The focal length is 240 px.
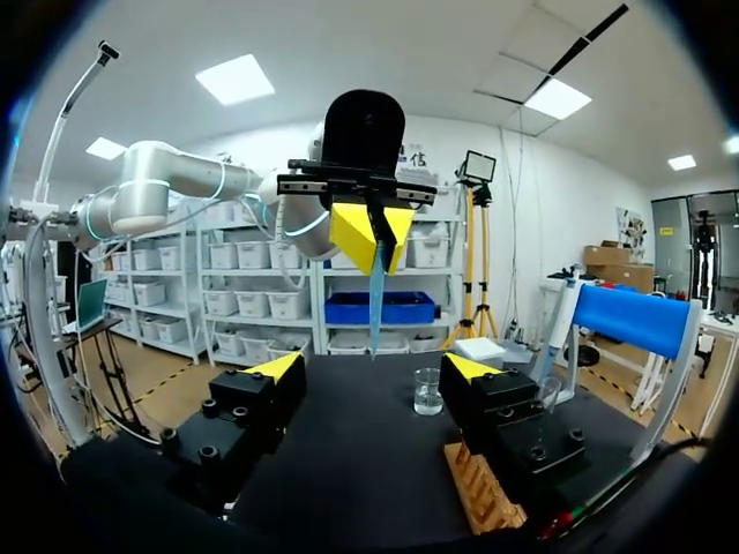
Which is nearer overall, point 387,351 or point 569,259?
point 387,351

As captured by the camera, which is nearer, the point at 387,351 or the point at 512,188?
the point at 387,351

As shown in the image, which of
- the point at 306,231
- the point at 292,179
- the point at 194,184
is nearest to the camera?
the point at 292,179

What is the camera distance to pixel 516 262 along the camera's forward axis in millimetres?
2396

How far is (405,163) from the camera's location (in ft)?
7.67

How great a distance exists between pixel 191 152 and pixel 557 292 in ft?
15.08

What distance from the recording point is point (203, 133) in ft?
7.04

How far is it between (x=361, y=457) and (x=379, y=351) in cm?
156.8

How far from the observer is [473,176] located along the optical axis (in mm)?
1606

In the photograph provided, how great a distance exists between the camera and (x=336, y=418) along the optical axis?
1.361 ft

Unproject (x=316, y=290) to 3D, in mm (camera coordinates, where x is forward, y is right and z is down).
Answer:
(1858, -446, 163)

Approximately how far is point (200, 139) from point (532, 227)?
4324 mm

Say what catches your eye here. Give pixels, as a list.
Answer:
- test tube [375,302]

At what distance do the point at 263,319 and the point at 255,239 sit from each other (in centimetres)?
88.8

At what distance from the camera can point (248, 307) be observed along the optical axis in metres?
1.88

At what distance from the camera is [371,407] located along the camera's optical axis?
1.487ft

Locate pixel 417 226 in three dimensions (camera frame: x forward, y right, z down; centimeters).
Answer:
(217.4, 39.2, -38.6)

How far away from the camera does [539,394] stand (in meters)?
0.16
